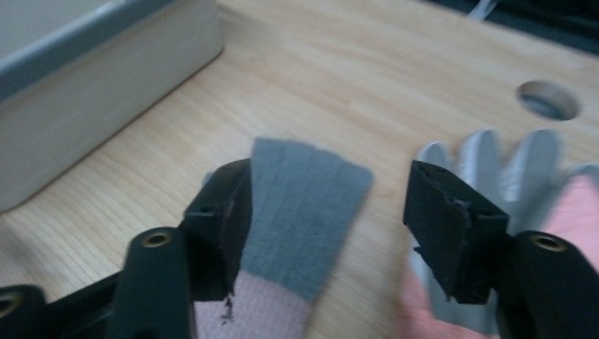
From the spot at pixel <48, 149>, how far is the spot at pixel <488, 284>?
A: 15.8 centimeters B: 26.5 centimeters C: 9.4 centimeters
B
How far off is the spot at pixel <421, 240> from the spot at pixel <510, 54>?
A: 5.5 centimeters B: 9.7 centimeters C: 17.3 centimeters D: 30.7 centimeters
D
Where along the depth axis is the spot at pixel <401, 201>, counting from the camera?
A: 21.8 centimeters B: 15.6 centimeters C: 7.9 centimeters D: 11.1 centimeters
A
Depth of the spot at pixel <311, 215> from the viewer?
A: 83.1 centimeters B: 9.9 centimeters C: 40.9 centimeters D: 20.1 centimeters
D
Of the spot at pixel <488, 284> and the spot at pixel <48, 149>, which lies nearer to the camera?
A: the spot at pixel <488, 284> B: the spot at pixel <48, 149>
A
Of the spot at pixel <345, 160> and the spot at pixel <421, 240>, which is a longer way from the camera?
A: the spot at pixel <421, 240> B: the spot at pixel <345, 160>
B
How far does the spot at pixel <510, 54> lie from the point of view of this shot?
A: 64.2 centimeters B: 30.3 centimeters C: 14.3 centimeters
B
